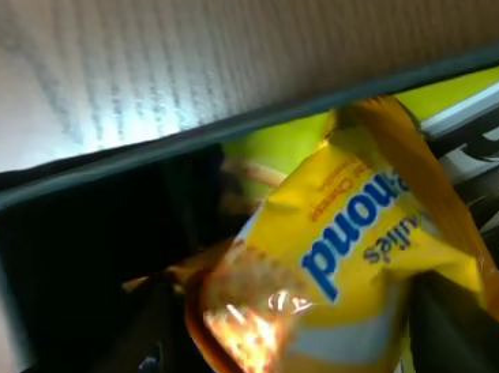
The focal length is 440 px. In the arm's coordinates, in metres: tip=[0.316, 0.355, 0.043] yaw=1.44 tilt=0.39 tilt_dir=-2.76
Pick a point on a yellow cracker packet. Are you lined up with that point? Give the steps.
Yellow cracker packet: at (318, 248)
Spot straight below the gripper: (285, 307)
Gap right in the picture ≈ 0.008 m
Gap up in the picture ≈ 0.016 m
Picture right, in the arm's axes = (cos(yaw), sin(yaw)) = (cos(1.44), sin(1.44)) = (0.130, 0.991)
Picture up, in the arm's axes = (-sin(yaw), cos(yaw)) = (-0.991, 0.130)
Move = gap right * picture right + gap up * picture up = 0.008 * (0.130, 0.991) + 0.016 * (-0.991, 0.130) = (-0.015, 0.010) m
Target = tip + move = (0.316, 0.355) + (-0.015, 0.010) = (0.301, 0.365) m
Length of the move = sqrt((-0.015)^2 + 0.010^2) = 0.018 m
Lined up (within 0.02 m)? 0.018 < 0.02, so yes
